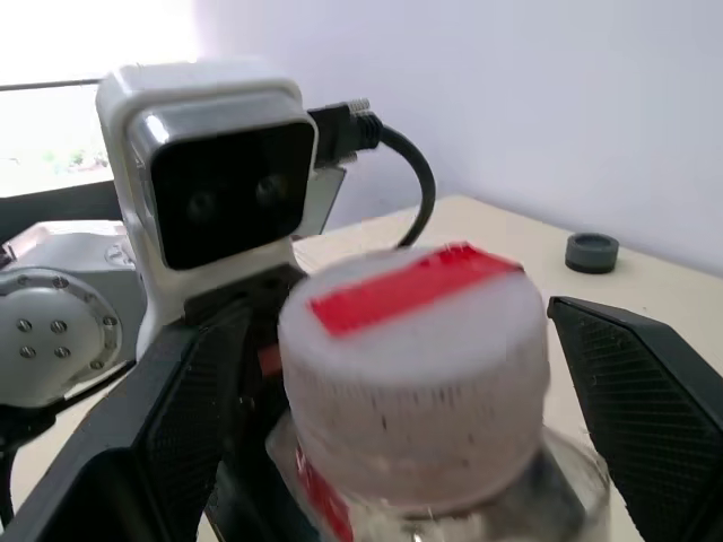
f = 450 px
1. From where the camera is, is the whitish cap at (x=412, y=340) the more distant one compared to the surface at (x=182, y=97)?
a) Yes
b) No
b) No
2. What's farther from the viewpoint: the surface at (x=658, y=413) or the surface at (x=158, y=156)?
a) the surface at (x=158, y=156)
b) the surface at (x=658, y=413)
a) the surface at (x=158, y=156)
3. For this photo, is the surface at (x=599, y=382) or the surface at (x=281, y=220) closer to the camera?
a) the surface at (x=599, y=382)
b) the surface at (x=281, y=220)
a) the surface at (x=599, y=382)
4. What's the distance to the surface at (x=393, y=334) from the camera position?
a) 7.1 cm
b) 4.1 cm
a) 7.1 cm
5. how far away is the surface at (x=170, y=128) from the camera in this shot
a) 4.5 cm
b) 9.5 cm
b) 9.5 cm
